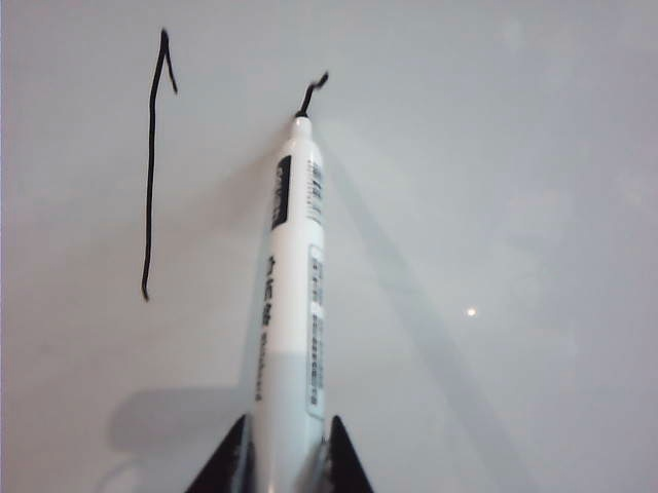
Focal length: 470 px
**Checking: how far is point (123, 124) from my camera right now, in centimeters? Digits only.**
18.6

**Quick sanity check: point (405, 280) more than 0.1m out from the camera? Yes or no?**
yes

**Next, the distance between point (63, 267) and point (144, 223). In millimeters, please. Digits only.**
56

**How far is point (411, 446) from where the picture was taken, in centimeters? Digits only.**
21.3

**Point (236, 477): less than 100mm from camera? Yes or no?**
yes

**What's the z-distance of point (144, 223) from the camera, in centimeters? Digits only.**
20.2

